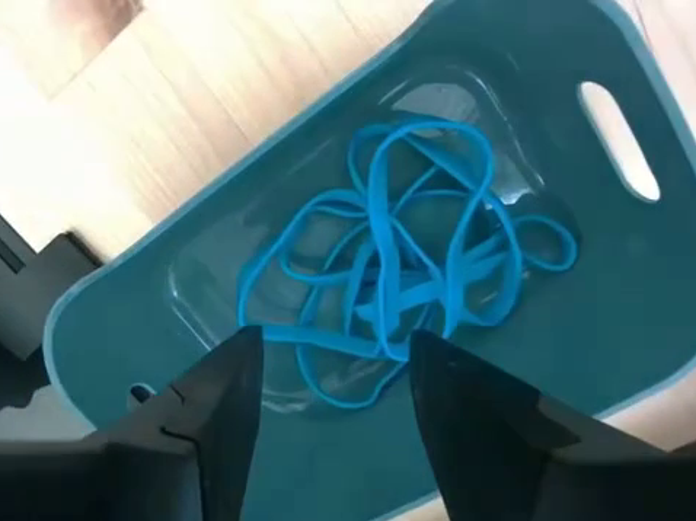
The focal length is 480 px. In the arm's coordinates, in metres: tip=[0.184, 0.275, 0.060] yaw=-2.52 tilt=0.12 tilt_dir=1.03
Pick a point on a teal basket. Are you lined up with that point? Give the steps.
Teal basket: pixel (616, 325)
Spot straight below the gripper: (346, 250)
Offset right in the picture ~ 0.073 m
Offset up in the picture ~ -0.004 m
Picture right, in the arm's axes = (cos(yaw), sin(yaw)) = (cos(-2.52), sin(-2.52)) = (-0.813, -0.582)
Picture up, in the arm's axes = (-sin(yaw), cos(yaw)) = (0.582, -0.813)
Move = offset right * picture right + offset up * picture up = 0.073 * (-0.813, -0.582) + (-0.004) * (0.582, -0.813) = (-0.062, -0.039) m
New position = tip + move = (0.184, 0.275) + (-0.062, -0.039) = (0.122, 0.236) m
Distance to move = sqrt((-0.062)**2 + (-0.039)**2) = 0.073 m
Lined up (within 0.02 m)? 0.073 >= 0.02, so no
